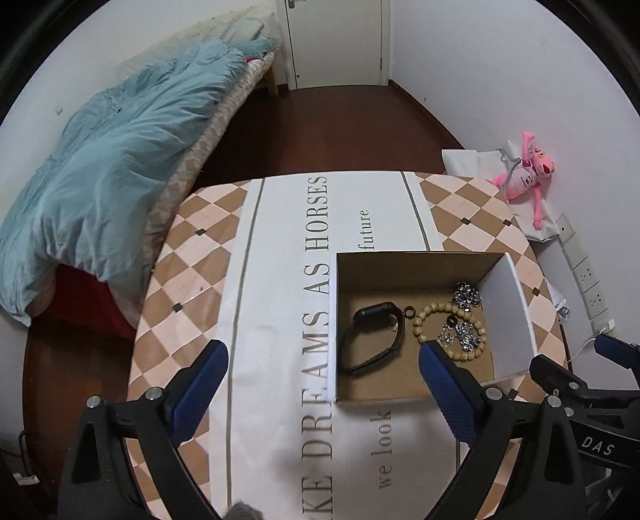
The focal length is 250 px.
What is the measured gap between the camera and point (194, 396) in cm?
7.4

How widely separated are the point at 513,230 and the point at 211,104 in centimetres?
77.8

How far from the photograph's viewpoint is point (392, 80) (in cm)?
171.0

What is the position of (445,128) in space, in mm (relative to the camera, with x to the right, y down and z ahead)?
(743, -871, 1164)

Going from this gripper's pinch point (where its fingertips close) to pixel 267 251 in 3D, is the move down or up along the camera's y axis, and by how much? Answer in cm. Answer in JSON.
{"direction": "up", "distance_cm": 6.0}

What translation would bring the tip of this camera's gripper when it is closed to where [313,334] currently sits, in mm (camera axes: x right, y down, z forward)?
(-8, 28, 112)

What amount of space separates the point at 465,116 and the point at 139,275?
57.37 inches

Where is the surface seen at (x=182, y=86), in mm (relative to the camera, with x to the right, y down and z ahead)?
(-430, -569, 497)

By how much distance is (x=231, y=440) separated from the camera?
0.613 feet

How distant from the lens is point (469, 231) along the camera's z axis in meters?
0.30

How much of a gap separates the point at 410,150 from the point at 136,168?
1.26 m

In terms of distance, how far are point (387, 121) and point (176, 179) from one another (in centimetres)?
142.1

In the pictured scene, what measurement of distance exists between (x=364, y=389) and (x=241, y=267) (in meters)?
0.20

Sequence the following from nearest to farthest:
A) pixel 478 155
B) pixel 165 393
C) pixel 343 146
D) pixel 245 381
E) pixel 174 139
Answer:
1. pixel 165 393
2. pixel 245 381
3. pixel 174 139
4. pixel 478 155
5. pixel 343 146

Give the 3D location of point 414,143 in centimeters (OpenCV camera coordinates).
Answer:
(52.6, -73.3, 119.1)

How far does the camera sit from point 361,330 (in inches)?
9.41

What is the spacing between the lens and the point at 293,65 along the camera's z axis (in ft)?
5.21

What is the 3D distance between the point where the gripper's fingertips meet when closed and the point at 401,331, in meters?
0.12

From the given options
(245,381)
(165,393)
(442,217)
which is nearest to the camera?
(165,393)

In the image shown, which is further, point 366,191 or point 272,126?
point 272,126

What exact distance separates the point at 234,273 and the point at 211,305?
0.05 metres

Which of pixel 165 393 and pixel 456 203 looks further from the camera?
pixel 456 203

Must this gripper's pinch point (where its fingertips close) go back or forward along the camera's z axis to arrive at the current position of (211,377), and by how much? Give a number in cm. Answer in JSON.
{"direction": "back", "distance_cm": 4.0}

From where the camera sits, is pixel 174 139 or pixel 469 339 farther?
pixel 174 139

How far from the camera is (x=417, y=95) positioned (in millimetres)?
1380

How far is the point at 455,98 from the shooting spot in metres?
0.94

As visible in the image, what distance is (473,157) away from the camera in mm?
758
